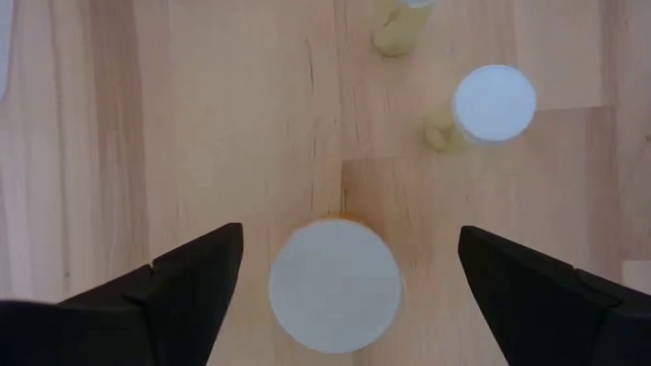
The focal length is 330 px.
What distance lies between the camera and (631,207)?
0.171 m

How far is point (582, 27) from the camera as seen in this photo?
0.170 meters

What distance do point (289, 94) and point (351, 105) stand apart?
3.4 cm

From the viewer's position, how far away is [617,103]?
17.0cm

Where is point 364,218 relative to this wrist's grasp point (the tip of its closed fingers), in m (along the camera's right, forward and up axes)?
(0.010, 0.068, 0.002)

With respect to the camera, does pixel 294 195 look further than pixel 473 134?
Yes

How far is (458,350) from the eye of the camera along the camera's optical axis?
0.176 meters

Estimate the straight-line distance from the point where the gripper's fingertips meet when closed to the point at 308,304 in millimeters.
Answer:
26

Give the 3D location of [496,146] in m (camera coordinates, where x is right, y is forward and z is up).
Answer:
(0.089, 0.173, 0.021)

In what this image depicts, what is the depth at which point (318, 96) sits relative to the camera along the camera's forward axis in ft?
0.584

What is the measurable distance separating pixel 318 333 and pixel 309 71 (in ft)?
0.429

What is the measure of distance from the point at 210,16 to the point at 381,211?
0.143 m

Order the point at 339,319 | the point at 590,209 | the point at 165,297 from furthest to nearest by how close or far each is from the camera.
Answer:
the point at 590,209
the point at 339,319
the point at 165,297

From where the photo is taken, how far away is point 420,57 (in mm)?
175

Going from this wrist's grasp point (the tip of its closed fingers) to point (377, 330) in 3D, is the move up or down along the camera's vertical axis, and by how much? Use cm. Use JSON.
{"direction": "down", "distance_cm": 2.9}

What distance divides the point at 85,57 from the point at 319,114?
0.451ft

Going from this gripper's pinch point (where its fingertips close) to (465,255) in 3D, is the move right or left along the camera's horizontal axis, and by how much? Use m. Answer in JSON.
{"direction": "right", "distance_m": 0.034}

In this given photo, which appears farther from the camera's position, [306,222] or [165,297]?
[306,222]

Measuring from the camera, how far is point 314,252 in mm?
111

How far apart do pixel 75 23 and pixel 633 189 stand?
318mm

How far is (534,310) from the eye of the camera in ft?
0.246

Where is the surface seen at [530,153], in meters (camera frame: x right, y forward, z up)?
(0.107, 0.173, 0.018)

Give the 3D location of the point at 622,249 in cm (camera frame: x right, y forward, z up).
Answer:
(15.5, 17.1, -3.3)

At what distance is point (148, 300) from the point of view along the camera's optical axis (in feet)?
0.197

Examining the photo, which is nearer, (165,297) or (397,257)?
(165,297)

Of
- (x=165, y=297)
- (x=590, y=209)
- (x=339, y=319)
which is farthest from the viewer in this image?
(x=590, y=209)

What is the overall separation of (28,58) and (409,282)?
0.816ft
